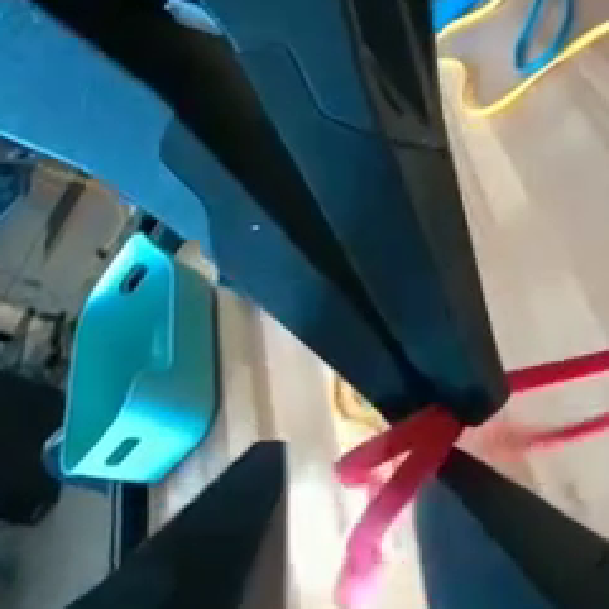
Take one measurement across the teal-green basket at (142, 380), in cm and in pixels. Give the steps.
True size: about 15.4 cm
Edge pixels: (132, 481), (160, 250)
Size in pixels = sqrt((160 - 132)^2 + (481 - 250)^2) = 233 px
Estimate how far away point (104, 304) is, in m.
0.591
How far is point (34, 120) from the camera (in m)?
0.102
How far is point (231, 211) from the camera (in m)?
0.100
